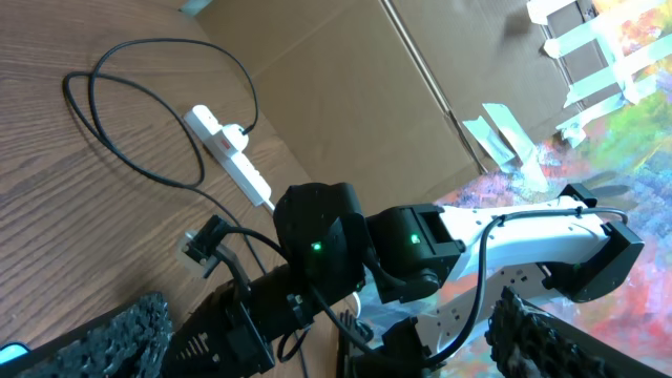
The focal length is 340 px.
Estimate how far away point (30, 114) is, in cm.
33.4
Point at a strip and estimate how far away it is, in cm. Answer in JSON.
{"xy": [654, 51], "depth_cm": 86.1}
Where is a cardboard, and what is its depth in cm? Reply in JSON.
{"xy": [353, 110], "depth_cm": 96.4}
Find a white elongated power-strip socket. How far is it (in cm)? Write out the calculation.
Pixel: (223, 138)
Endpoints: (197, 105), (270, 193)
Size in the image = √((270 - 197)² + (193 - 105)²) = 114 px
Physical size ≈ 20.4 cm
Depth = focal length · physical size / size in the image = 340 · 20.4 / 114 = 60.8 cm
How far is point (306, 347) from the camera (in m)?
0.530
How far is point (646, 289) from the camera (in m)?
1.115
